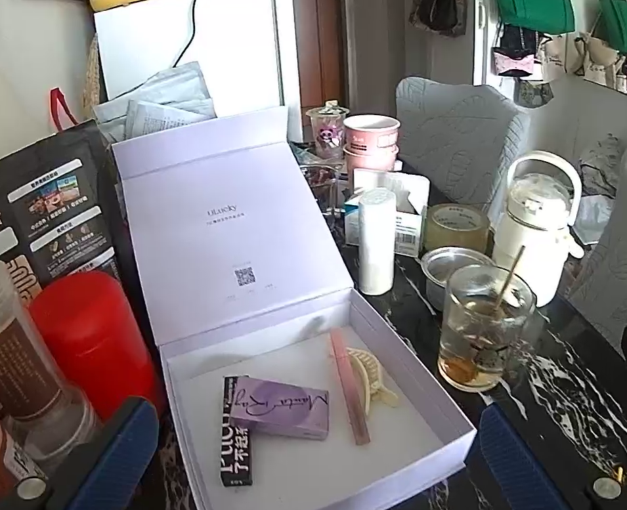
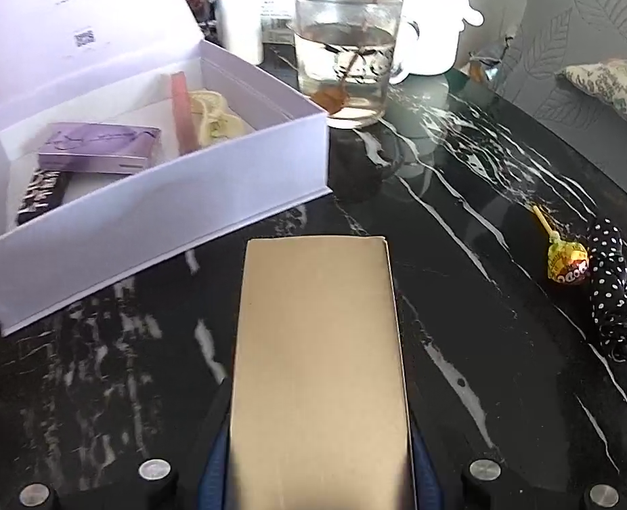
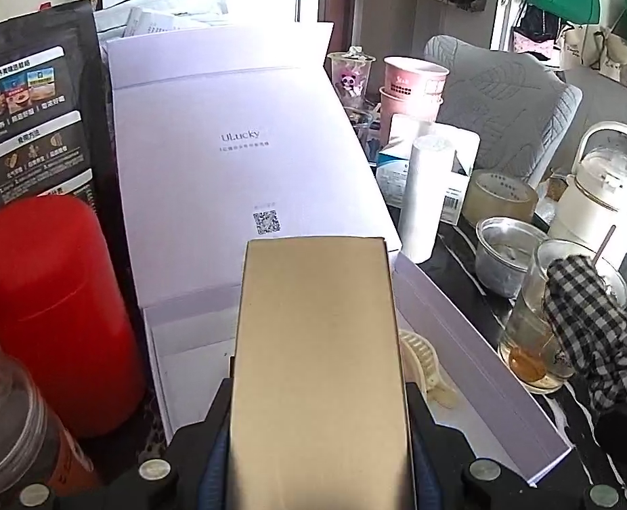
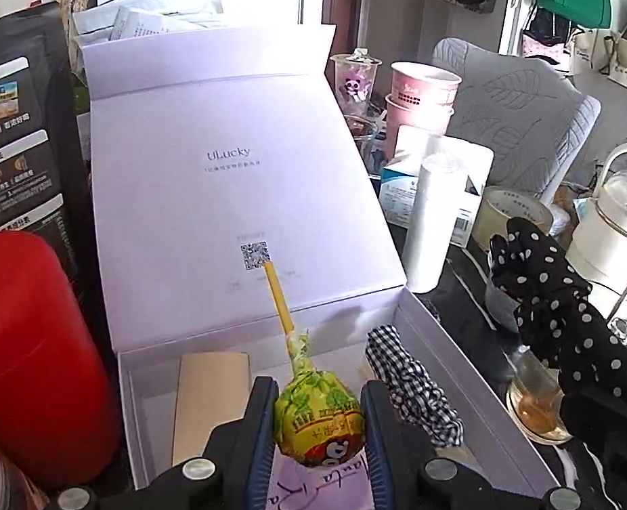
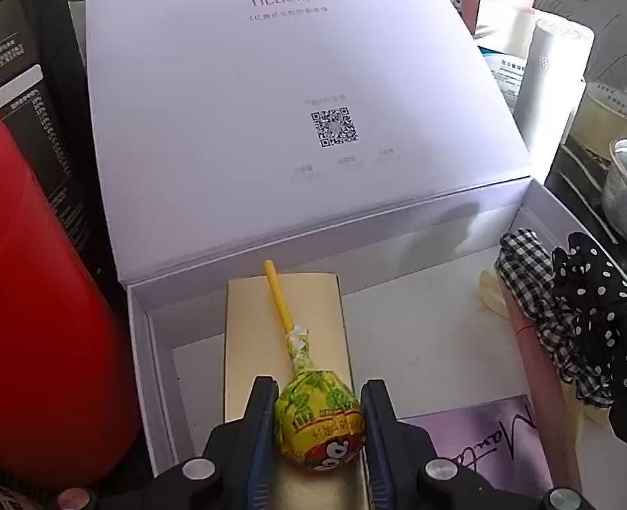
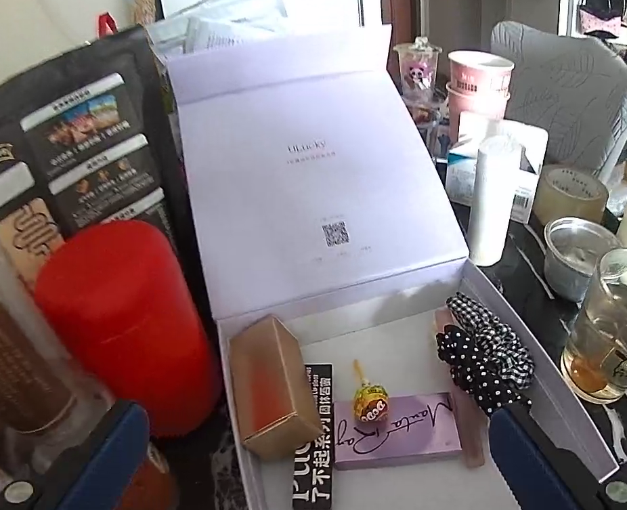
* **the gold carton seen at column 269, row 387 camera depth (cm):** 26
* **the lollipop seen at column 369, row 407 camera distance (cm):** 26
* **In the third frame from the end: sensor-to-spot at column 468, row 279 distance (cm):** 43
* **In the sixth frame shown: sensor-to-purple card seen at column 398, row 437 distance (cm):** 26
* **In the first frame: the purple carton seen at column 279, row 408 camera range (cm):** 36
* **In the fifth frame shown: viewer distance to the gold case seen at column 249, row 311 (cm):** 15
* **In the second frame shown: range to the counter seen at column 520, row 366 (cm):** 18
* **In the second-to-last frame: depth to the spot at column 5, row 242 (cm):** 9
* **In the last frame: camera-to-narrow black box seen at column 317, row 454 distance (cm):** 26
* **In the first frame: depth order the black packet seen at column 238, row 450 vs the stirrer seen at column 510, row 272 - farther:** stirrer
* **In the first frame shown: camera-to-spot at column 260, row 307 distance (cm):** 43
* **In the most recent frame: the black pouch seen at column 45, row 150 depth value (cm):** 25
